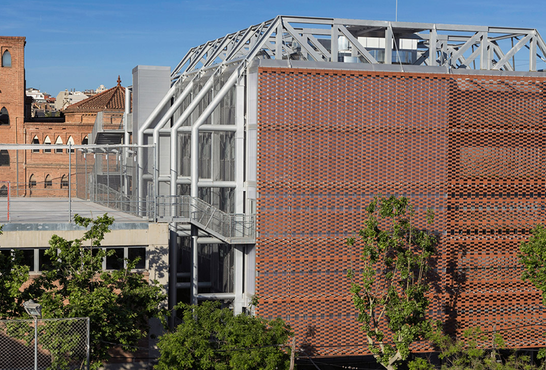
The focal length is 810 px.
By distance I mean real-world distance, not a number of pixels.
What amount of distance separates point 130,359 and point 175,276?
11.0ft

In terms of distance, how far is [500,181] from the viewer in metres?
29.7

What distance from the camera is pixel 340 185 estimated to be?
28431mm

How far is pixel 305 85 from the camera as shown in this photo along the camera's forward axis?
28144 mm

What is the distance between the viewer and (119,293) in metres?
25.9

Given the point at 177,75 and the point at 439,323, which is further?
the point at 177,75

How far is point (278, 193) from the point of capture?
92.8ft

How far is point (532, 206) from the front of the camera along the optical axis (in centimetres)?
3004

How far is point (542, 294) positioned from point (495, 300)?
1.66 m

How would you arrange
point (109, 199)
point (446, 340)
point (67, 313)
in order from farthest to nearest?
1. point (109, 199)
2. point (446, 340)
3. point (67, 313)

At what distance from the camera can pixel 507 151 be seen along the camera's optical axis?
29.7 metres

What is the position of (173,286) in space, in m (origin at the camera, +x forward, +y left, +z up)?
(29.60, 3.63, -3.70)

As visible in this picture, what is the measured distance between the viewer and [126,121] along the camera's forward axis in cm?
4013

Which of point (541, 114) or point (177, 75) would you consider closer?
point (541, 114)

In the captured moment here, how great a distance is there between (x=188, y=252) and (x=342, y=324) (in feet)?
34.8

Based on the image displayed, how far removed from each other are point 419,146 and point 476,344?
7.09m

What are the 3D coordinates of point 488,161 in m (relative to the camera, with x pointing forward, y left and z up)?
(29.44, -7.83, 0.84)

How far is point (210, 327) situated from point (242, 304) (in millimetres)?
6248

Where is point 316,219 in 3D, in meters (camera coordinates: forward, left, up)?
(28.35, -1.51, -1.21)

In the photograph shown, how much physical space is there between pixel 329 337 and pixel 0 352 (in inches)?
445

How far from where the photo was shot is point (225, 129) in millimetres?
29571

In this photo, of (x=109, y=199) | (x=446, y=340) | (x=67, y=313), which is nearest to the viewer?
(x=67, y=313)

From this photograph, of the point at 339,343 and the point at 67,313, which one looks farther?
the point at 339,343
